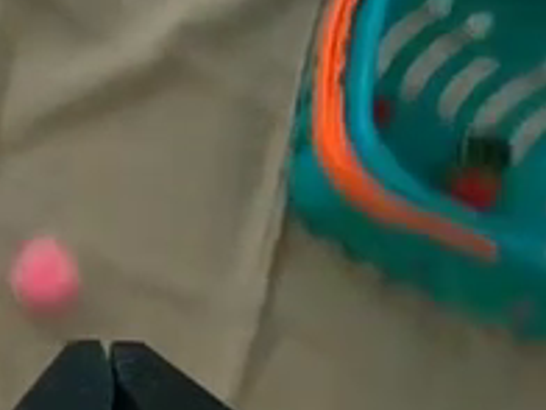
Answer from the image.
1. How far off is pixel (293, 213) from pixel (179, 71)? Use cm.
Best guess: 9.4 cm.
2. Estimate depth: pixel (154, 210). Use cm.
Roughly 44.3 cm from the viewpoint.
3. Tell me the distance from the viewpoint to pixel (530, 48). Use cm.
I'd estimate 53.4 cm.
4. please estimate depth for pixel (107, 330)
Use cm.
It's 41.0 cm away.
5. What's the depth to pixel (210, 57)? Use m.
The depth is 0.486 m.
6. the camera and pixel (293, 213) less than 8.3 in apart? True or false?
false
